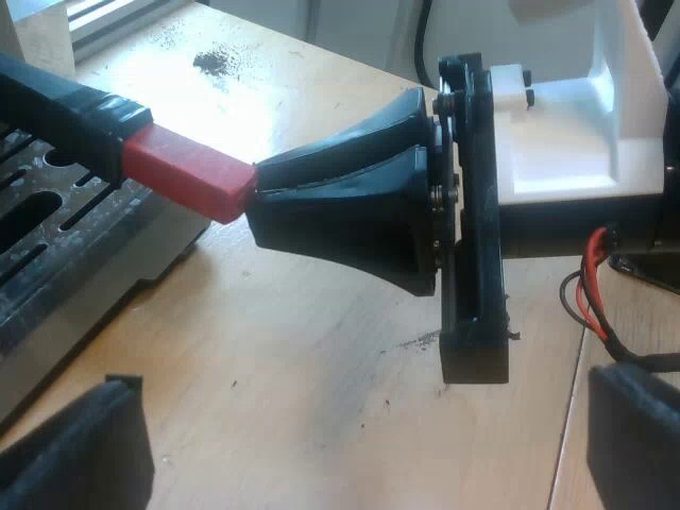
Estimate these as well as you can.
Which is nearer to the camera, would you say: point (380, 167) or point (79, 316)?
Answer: Point (380, 167)
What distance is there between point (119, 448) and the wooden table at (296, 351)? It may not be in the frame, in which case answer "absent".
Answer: Roughly 0.270 m
